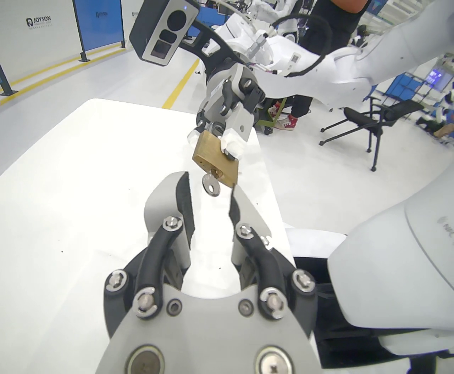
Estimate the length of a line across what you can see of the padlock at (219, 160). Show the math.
Actual span ≈ 4.3 cm
Opposite edges: (198, 143), (237, 176)
Span in pixels = √((237 − 198)² + (176 − 143)²) = 51 px
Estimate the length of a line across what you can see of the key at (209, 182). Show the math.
Actual span ≈ 1.8 cm
Opposite edges: (205, 174), (216, 196)
Span in pixels = √((216 − 205)² + (196 − 174)²) = 25 px
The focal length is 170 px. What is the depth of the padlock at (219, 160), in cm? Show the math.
Distance = focal length × actual span / span in pixels = 170 × 4.3 / 51 = 14.3 cm
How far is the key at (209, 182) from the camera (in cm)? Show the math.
Distance = focal length × actual span / span in pixels = 170 × 1.8 / 25 = 12.2 cm
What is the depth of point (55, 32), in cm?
179.3
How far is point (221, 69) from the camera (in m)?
0.205
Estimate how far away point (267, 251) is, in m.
0.080
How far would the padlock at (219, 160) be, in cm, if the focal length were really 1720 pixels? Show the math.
Distance = focal length × actual span / span in pixels = 1720 × 4.3 / 51 = 145.0 cm
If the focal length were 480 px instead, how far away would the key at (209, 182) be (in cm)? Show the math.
Distance = focal length × actual span / span in pixels = 480 × 1.8 / 25 = 34.6 cm
